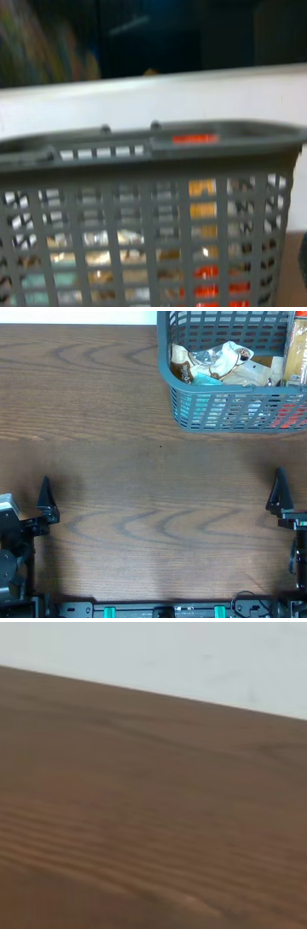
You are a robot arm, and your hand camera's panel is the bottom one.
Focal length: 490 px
Between the point at (x=268, y=791) and the point at (x=58, y=734), which is at greater depth?
=> As for the point at (x=268, y=791) and the point at (x=58, y=734), the farther away is the point at (x=58, y=734).
If I drew a straight line from the point at (x=8, y=664) to the point at (x=58, y=734), how long would it be (mm)? Roughly is fine.
=> As the crow flies, the point at (x=8, y=664) to the point at (x=58, y=734) is 218 millimetres.
In terms of distance from the camera, by what margin does the point at (x=145, y=788) exceed the point at (x=116, y=878) (mm)? Roughly is fine.
=> The point at (x=145, y=788) is more remote from the camera than the point at (x=116, y=878) by 100 millimetres.
What's farther from the viewpoint: the point at (x=204, y=868) or the point at (x=8, y=664)?
=> Of the point at (x=204, y=868) and the point at (x=8, y=664), the more remote from the camera is the point at (x=8, y=664).
Is the point at (x=260, y=814) out past 800 millimetres from the camera? Write 1 for yes and 0 for no.
=> 0
